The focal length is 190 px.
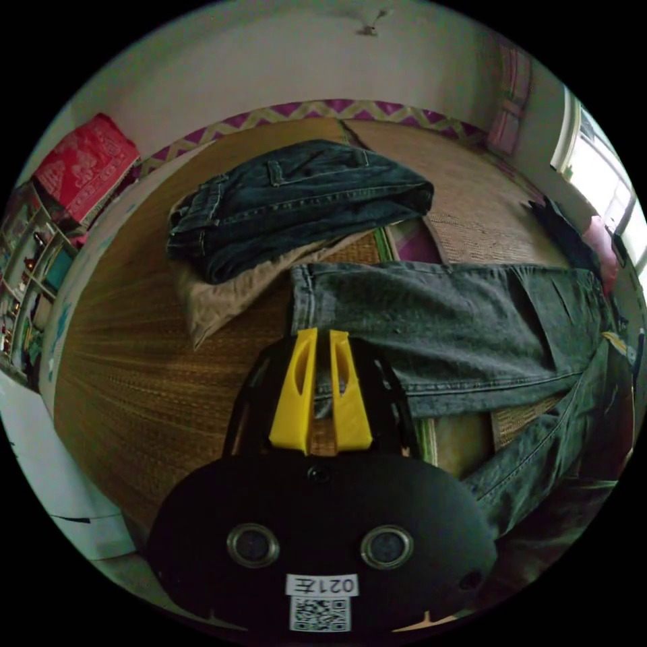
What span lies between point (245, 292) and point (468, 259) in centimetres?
40.6

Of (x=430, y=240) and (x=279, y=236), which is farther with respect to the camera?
(x=430, y=240)

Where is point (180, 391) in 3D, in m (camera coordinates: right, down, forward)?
(-0.198, 0.086, 0.202)

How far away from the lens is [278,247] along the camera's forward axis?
23.8cm

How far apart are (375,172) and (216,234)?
0.276m

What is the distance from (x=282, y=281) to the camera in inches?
10.08

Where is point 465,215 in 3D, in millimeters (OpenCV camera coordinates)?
(362, -297, 372)

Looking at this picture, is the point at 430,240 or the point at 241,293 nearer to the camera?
the point at 241,293

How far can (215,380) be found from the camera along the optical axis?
20.9 centimetres

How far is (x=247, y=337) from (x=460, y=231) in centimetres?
48.0

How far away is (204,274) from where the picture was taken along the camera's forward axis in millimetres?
215

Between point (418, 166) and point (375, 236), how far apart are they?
527mm

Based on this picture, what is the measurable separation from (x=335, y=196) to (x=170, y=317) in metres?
0.317

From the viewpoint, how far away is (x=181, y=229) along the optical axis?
19.0 cm

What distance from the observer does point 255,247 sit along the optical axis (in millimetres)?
227

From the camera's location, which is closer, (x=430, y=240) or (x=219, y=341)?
(x=219, y=341)

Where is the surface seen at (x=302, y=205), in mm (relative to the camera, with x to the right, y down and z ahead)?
(-34, -167, 227)

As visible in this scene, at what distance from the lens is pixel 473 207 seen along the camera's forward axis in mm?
397

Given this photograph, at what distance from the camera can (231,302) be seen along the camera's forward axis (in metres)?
0.219

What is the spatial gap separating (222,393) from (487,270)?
45.3 centimetres

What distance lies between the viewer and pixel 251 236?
0.221m
